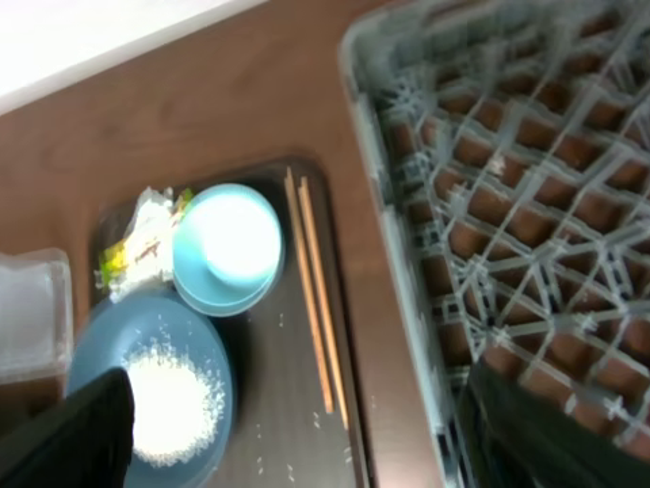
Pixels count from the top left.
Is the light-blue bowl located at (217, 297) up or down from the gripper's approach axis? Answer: Down.
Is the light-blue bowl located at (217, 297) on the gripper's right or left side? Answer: Left.
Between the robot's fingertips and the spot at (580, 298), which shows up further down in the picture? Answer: The robot's fingertips.
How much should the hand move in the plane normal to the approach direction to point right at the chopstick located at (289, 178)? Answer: Left by 4 millimetres, then down by 62 millimetres.
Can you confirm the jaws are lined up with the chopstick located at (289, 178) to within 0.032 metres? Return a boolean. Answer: False
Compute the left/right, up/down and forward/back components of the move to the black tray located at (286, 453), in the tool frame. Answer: Left by 5 millimetres, then down by 291 millimetres, then forward by 229 millimetres.
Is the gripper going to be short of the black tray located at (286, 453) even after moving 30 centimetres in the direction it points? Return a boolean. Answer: False
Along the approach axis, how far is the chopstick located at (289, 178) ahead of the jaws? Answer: About 383 millimetres.
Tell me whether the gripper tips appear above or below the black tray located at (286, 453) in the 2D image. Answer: Above.
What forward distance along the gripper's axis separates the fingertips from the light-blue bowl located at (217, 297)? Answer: About 309 millimetres.
